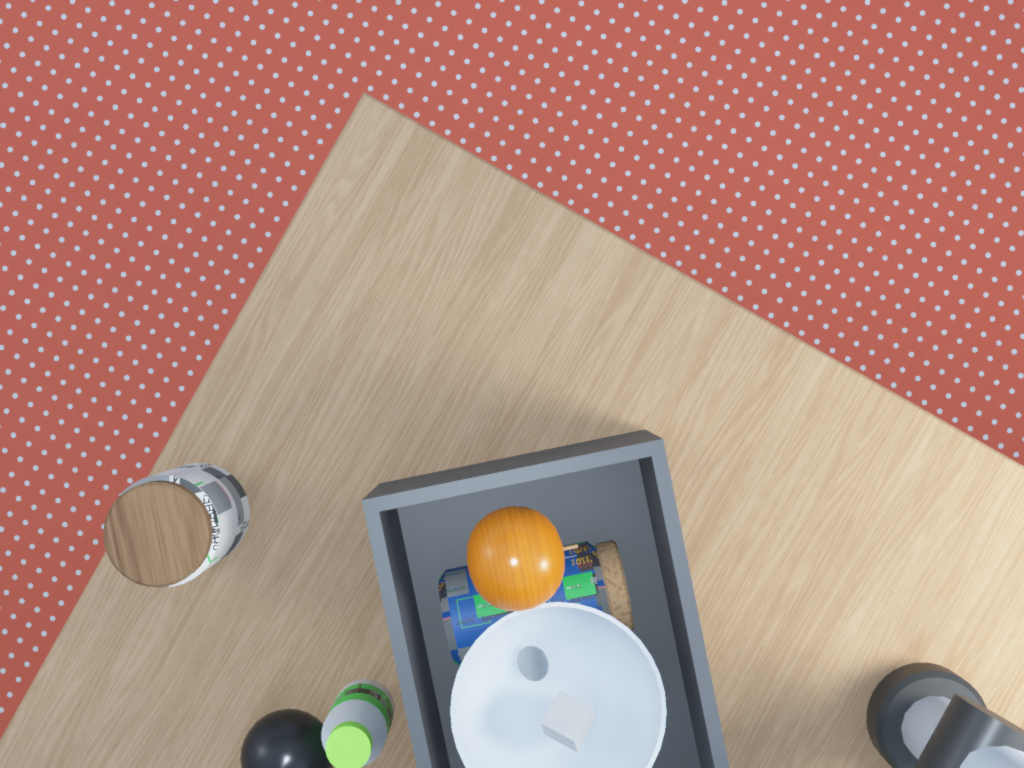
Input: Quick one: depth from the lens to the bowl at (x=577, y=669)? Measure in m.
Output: 0.950 m
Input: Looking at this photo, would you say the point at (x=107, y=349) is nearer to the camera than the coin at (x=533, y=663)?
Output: no
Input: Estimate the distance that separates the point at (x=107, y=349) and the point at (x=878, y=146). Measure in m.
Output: 1.071 m
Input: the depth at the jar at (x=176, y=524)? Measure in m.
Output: 0.884 m
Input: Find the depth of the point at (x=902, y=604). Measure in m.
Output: 1.018 m
